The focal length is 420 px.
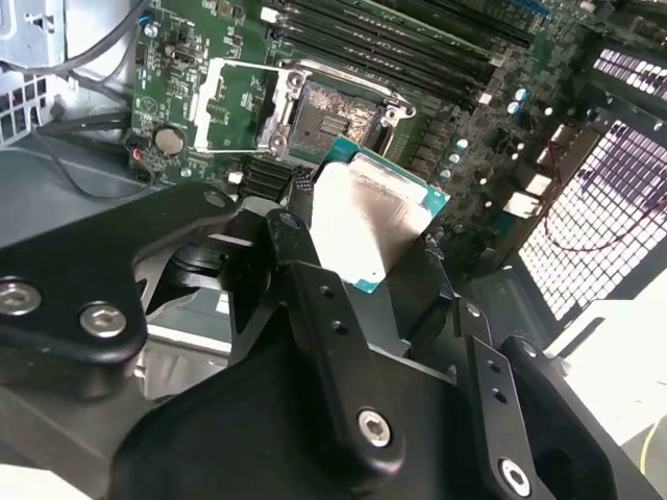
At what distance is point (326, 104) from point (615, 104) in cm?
18.5

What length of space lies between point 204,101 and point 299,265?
0.196 m

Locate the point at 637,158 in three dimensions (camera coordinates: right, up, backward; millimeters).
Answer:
(177, 52, -237)

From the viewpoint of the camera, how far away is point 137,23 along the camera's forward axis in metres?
0.243

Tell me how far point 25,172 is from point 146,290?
0.282 meters

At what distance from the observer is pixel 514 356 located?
0.107 meters

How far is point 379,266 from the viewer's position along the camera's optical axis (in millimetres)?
145

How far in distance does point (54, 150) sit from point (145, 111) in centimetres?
8.1

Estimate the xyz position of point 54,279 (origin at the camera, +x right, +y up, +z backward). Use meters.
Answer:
(-0.043, -0.005, -0.064)

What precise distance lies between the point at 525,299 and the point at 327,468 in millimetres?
268

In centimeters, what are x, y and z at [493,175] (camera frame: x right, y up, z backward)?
(12.6, 5.7, -32.2)

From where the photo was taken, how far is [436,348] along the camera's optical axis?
0.103 metres

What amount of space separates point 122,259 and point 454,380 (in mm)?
71

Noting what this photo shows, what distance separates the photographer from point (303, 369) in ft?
0.238

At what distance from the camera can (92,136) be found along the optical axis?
32.8 cm

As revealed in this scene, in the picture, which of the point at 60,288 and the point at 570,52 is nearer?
the point at 60,288

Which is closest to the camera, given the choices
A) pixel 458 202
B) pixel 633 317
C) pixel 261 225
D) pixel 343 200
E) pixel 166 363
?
pixel 261 225

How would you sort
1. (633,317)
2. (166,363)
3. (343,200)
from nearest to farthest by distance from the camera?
(343,200) < (633,317) < (166,363)

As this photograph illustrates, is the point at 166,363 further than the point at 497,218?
Yes

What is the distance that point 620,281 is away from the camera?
0.720 feet

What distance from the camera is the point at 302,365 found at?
74mm

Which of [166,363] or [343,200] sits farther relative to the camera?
[166,363]

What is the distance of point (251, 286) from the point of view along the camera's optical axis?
0.108 metres
